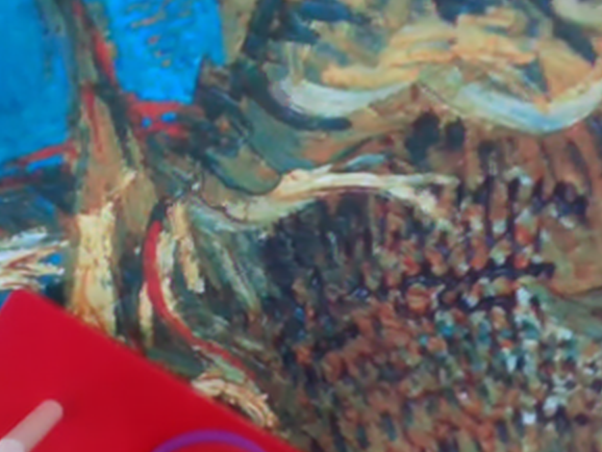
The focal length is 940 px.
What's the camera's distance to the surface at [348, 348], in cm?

31.4 centimetres from the camera.

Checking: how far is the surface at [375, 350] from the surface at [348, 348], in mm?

My estimate is 9 millimetres.

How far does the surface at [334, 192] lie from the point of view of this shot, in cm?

The surface at [334, 192] sits about 31.3 centimetres away.

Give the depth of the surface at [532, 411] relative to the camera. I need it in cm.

Estimated at 31.9 centimetres.

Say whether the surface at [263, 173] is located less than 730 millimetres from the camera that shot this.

yes

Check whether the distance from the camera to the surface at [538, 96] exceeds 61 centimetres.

no

